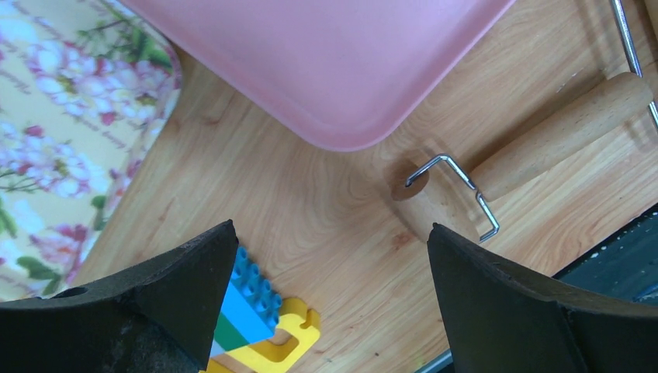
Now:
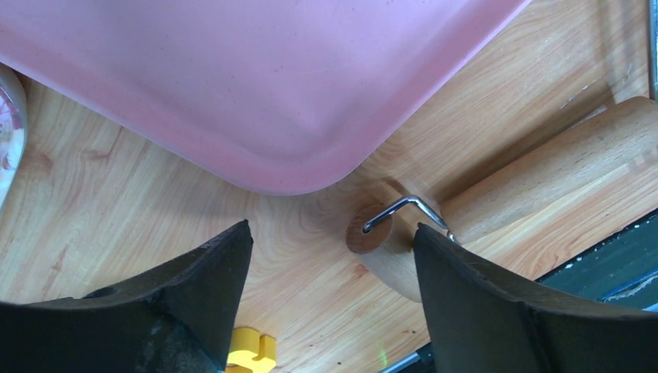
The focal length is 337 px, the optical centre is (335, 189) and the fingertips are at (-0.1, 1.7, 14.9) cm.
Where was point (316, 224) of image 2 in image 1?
[362, 190]
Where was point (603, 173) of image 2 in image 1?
[600, 133]
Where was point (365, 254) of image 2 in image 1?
[407, 200]
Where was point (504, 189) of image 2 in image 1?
[519, 149]
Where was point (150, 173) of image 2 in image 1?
[243, 137]
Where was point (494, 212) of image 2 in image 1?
[513, 167]
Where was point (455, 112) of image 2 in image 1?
[470, 94]
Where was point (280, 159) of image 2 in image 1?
[338, 127]
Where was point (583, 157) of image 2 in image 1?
[581, 118]
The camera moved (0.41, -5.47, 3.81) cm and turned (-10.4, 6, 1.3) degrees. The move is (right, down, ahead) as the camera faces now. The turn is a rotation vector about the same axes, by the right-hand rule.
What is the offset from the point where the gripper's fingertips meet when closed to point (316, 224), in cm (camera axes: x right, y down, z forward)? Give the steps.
Match in image 1: (362, 190)
Lens distortion: small
Without the rotation = (362, 190) rotated by (10.4, -6, -1.3) degrees = (326, 128)
Parallax in y = 128 − 224 = -96 px
Pixels from centre = 128 − 189 = -61 px
Depth = (focal length × move down − pixels from centre × move ahead) ÷ parallax = (337 × (-5.47) − (-61) × 3.81) ÷ (-96) = (-1843.39 − (-232.41)) ÷ (-96) = -1610.98 ÷ (-96) = 16.8 cm
Right of the camera = (x − centre x) × depth ÷ focal length = (316 − 335) × 16.8 ÷ 337 = -0.9 cm
Down from the camera = (y − centre y) × depth ÷ focal length = (224 − 189) × 16.8 ÷ 337 = 1.7 cm
Offset = (right, down, depth) − fingertips = (-0.9, 1.7, 16.8) − (-0.1, 1.7, 14.9) = (-0.8, 0.0, 1.9) cm
Between the fingers? maybe
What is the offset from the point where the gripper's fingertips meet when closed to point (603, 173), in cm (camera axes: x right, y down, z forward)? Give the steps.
Match in image 1: (600, 133)
Lens distortion: small
Without the rotation = (600, 133) rotated by (10.4, -6, -1.3) degrees = (556, 69)
Parallax in y = 69 − 173 = -104 px
Pixels from centre = 69 − 189 = -120 px
Depth = (focal length × move down − pixels from centre × move ahead) ÷ parallax = (337 × (-5.47) − (-120) × 3.81) ÷ (-104) = (-1843.39 − (-457.2)) ÷ (-104) = -1386.19 ÷ (-104) = 13.3 cm
Right of the camera ≈ 10.8 cm
Down from the camera ≈ -0.6 cm
Offset = (right, down, depth) − fingertips = (10.8, -0.6, 13.3) − (-0.1, 1.7, 14.9) = (10.9, -2.3, -1.6) cm
Between the fingers? no
